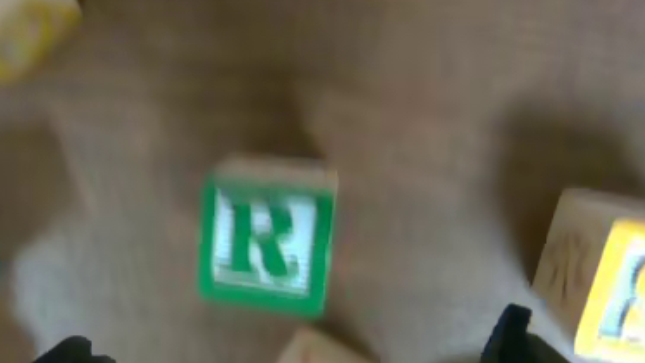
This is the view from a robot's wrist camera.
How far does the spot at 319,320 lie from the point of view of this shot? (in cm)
Approx. 16.4 centimetres
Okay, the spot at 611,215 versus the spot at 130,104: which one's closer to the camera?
The spot at 611,215
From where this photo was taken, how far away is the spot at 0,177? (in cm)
Approx. 16.0 centimetres
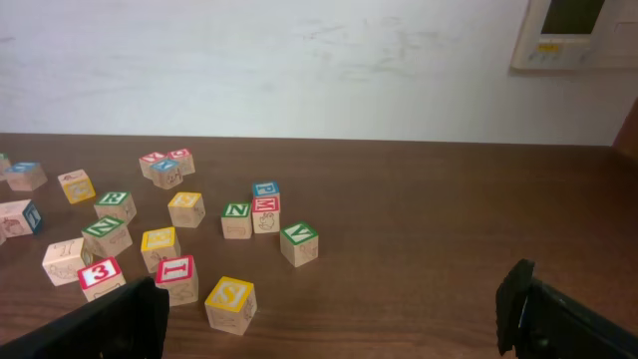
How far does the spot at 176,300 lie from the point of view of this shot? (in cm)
Approx. 28.8 centimetres
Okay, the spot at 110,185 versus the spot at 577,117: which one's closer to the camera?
The spot at 110,185
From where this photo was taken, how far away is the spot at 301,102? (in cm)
Approx. 59.4 centimetres
